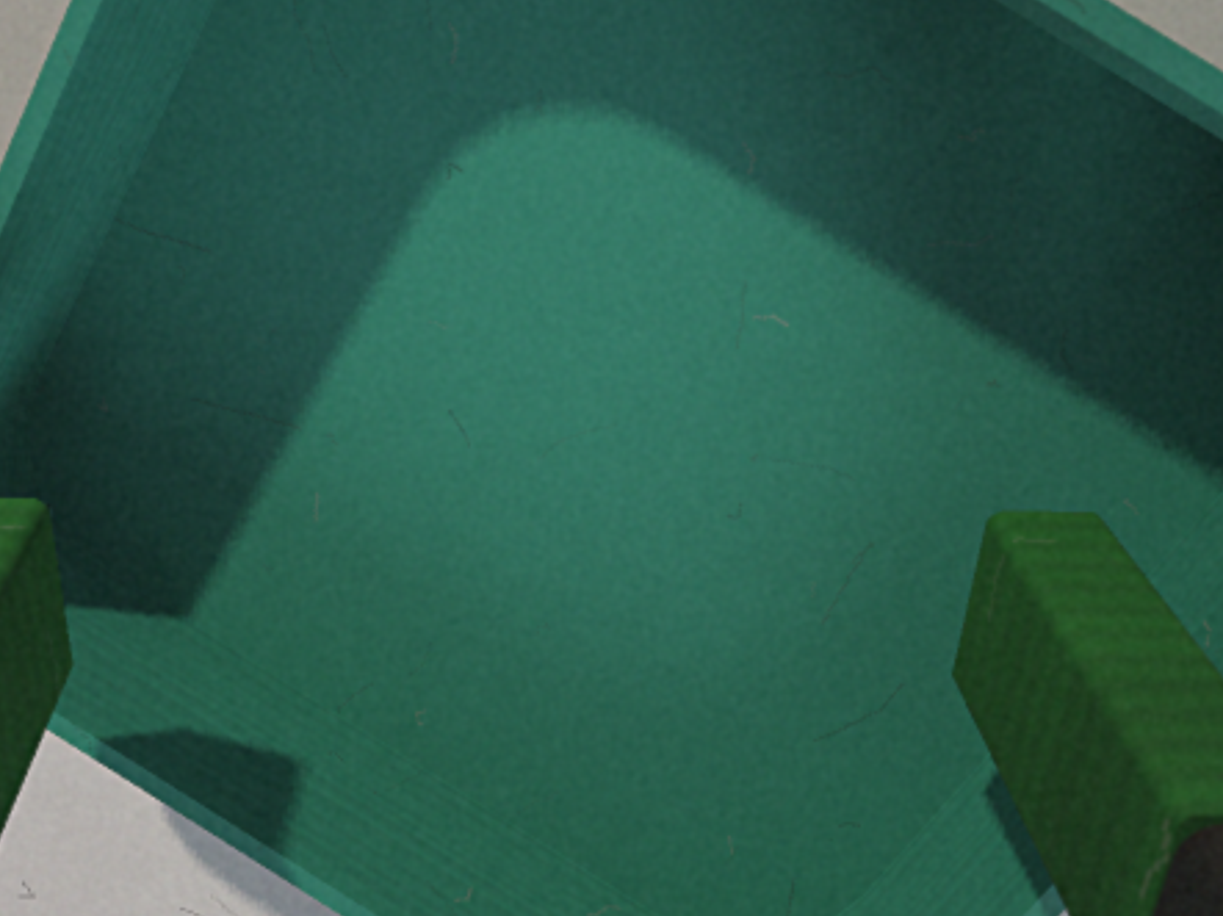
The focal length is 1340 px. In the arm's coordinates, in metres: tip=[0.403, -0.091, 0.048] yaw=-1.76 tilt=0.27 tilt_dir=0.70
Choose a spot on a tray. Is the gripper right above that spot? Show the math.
Tray: at (643, 369)
Going straight down, the gripper lands at: (563, 481)
Gap right in the image ≈ 0.007 m
Gap up in the image ≈ 0.011 m
Image right, in the arm's axes = (cos(yaw), sin(yaw)) = (cos(-1.76), sin(-1.76)) = (-0.188, -0.982)
Image up, in the arm's axes = (-sin(yaw), cos(yaw)) = (0.982, -0.188)
Move = gap right × image right + gap up × image up = 0.007 × (-0.188, -0.982) + 0.011 × (0.982, -0.188) = (0.009, -0.009) m
New position = tip + move = (0.403, -0.091) + (0.009, -0.009) = (0.412, -0.100) m
Distance to move = √(0.009² + (-0.009)²) = 0.013 m
Lined up (within 0.02 m)? 0.013 < 0.02, so yes
